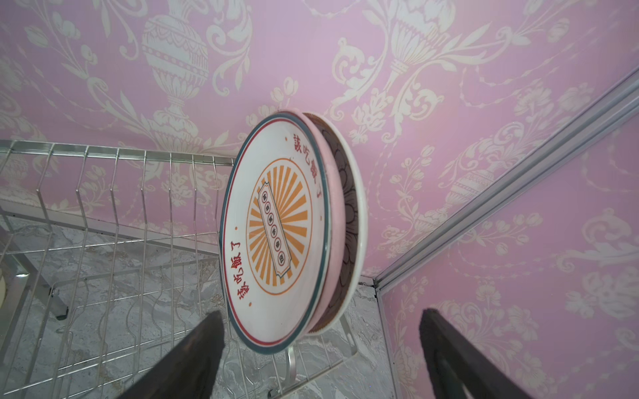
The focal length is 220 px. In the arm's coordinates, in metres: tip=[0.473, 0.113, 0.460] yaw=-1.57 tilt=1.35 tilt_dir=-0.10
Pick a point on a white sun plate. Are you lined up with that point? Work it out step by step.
White sun plate: pixel (276, 231)
Where the gripper would land if lowered straight down: below the picture
Error right in the picture ≈ -0.009 m
Error up in the picture ≈ 0.108 m
Picture right, in the arm's axes = (cos(yaw), sin(yaw)) = (cos(-1.57), sin(-1.57)) = (0.001, -1.000)
Picture up, in the arm's axes = (-sin(yaw), cos(yaw)) = (1.000, 0.001)
Move = error right × picture right + error up × picture up = -0.009 × (0.001, -1.000) + 0.108 × (1.000, 0.001) = (0.108, 0.009) m
New position = tip + move = (0.473, 0.113) + (0.108, 0.009) = (0.581, 0.122) m
Distance to move = √(0.108² + 0.009²) = 0.108 m
Lined up (within 0.02 m)? 0.108 ≥ 0.02, so no
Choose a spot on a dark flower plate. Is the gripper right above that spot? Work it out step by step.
Dark flower plate: pixel (350, 221)
Where the gripper would land if lowered straight down: below the picture
Error right in the picture ≈ 0.028 m
Error up in the picture ≈ 0.071 m
Picture right, in the arm's axes = (cos(yaw), sin(yaw)) = (cos(-1.57), sin(-1.57)) = (0.001, -1.000)
Picture up, in the arm's axes = (-sin(yaw), cos(yaw)) = (1.000, 0.001)
Move = error right × picture right + error up × picture up = 0.028 × (0.001, -1.000) + 0.071 × (1.000, 0.001) = (0.071, -0.028) m
New position = tip + move = (0.473, 0.113) + (0.071, -0.028) = (0.544, 0.085) m
Distance to move = √(0.071² + (-0.028)²) = 0.076 m
Lined up (within 0.02 m)? 0.076 ≥ 0.02, so no
